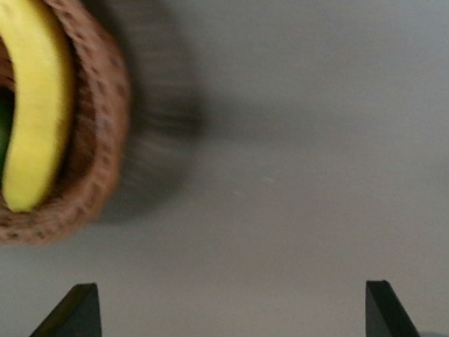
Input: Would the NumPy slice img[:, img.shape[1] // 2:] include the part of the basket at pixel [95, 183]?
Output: no
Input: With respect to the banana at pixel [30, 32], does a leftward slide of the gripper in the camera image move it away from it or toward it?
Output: toward it
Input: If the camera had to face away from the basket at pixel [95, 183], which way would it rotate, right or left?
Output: right
